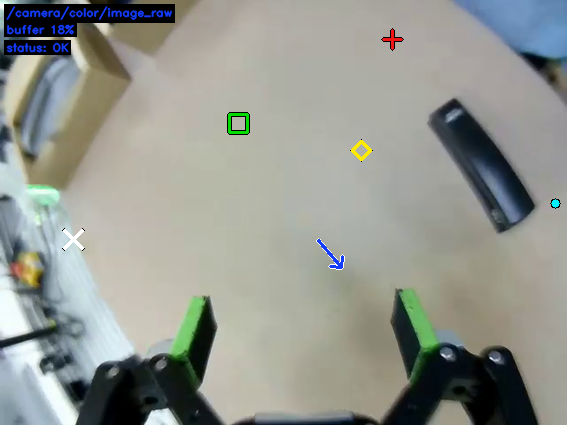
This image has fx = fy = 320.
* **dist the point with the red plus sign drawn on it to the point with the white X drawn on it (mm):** 803
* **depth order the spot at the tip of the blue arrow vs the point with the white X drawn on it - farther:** point with the white X drawn on it
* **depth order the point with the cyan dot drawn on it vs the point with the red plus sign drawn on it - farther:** point with the red plus sign drawn on it
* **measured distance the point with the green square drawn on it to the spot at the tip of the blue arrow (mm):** 187
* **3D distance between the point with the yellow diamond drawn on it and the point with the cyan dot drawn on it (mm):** 194
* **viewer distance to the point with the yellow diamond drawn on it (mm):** 288
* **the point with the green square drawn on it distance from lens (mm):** 338
